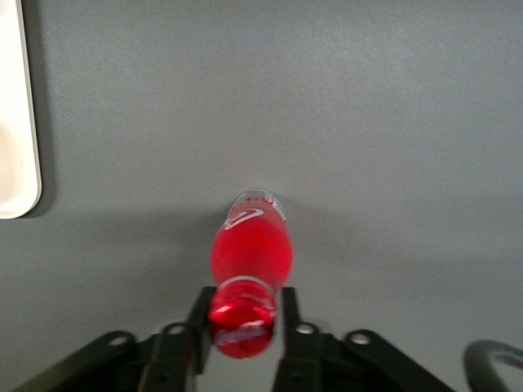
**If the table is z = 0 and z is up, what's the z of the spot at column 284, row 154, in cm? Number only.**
0.0

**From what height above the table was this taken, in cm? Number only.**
29.1

